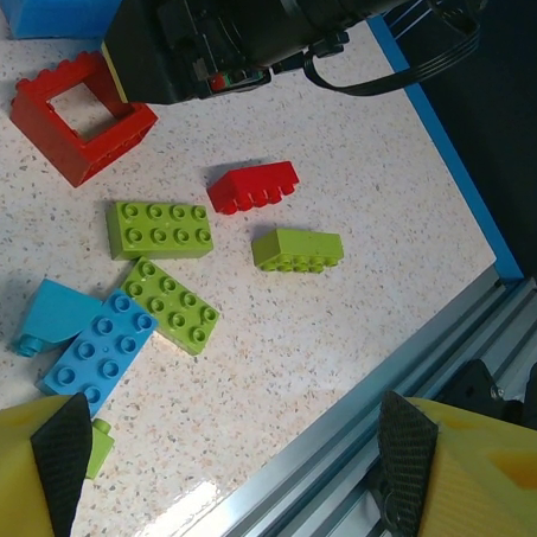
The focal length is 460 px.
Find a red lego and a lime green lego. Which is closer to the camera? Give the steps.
Red lego: pixel (244, 187), depth ~ 32.2 cm
Lime green lego: pixel (186, 318), depth ~ 28.3 cm
Compare the depths: 28.3 < 32.2
Answer: lime green lego
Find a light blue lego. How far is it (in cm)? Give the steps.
Position in the image: (59, 312)
Edges: (44, 351), (72, 290)
Span in pixels = sqrt((72 - 44)**2 + (351 - 290)**2) = 67 px
Physical span ~ 3.3 cm
Distance from the camera = focal length * physical span / span in pixels = 460 * 3.3 / 67 = 22.7 cm
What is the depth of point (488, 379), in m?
0.45
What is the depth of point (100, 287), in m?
0.27
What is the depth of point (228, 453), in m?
0.28
